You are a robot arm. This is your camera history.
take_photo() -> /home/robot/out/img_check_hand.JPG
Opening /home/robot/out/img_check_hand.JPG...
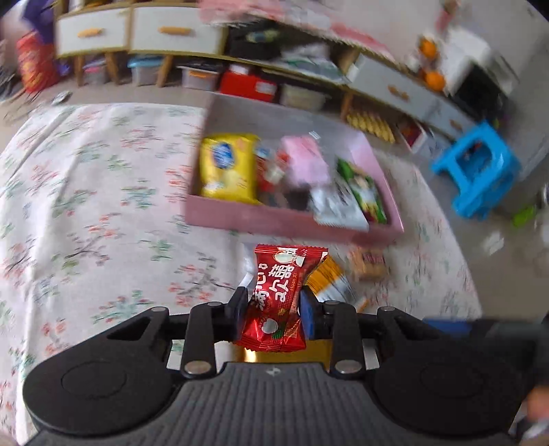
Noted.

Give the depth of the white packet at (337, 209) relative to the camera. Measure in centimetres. About 25 cm from the camera.
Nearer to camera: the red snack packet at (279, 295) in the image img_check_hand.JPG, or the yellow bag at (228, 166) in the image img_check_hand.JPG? It looks like the red snack packet is nearer.
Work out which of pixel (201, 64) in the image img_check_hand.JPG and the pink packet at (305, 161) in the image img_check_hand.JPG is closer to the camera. The pink packet at (305, 161) in the image img_check_hand.JPG, by the look of it.
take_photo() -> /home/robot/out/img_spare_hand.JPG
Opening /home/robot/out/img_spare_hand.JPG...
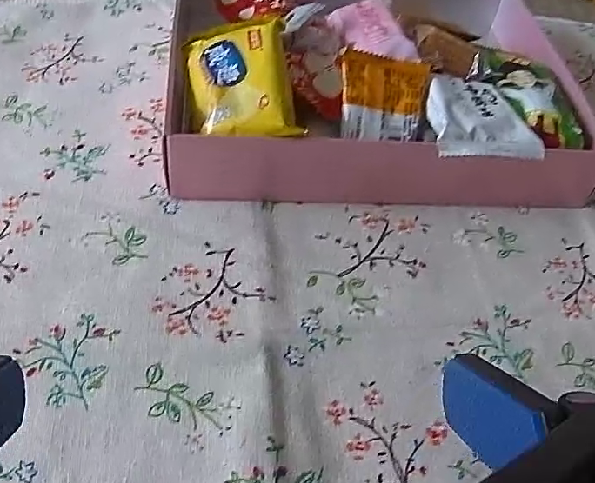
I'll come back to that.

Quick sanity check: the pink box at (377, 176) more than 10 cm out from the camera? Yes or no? Yes
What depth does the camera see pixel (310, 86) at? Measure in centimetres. Roughly 35 cm from the viewpoint.
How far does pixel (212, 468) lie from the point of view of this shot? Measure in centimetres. The camera is 25 cm from pixel (212, 468).
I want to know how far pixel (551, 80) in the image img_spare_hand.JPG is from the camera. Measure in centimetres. Its depth is about 38 cm.
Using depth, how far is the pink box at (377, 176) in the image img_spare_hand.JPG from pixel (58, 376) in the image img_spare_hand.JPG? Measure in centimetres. roughly 18 cm
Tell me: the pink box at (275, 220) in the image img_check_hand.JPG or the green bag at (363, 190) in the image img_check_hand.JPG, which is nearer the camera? Should be the pink box.
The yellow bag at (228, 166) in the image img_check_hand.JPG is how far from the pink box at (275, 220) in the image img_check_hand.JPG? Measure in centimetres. Roughly 7 cm.
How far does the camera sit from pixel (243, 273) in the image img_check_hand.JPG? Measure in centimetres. It's 24 cm away.
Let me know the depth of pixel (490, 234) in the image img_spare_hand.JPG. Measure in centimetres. 34 cm.
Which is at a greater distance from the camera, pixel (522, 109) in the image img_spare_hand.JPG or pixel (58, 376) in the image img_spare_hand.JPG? Pixel (522, 109) in the image img_spare_hand.JPG, it's more distant.
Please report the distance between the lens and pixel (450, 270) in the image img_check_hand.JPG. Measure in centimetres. 33 cm from the camera.
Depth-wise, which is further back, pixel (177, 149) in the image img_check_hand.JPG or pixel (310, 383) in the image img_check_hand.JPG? That's pixel (177, 149) in the image img_check_hand.JPG.
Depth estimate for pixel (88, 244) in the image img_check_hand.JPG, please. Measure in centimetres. Its depth is about 20 cm.
